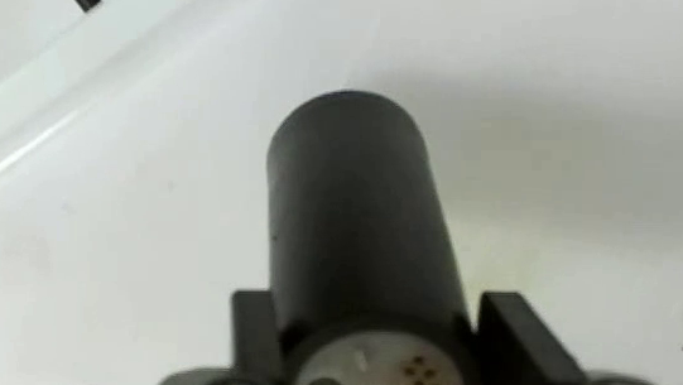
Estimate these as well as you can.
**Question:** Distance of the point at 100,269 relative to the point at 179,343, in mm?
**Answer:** 36 mm

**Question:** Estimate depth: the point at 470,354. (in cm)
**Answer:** 16.3 cm

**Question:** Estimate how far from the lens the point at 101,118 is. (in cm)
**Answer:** 25.5 cm

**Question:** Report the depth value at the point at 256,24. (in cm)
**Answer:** 24.8 cm

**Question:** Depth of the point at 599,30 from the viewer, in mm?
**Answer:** 260 mm

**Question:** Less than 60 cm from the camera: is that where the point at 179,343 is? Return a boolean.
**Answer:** True

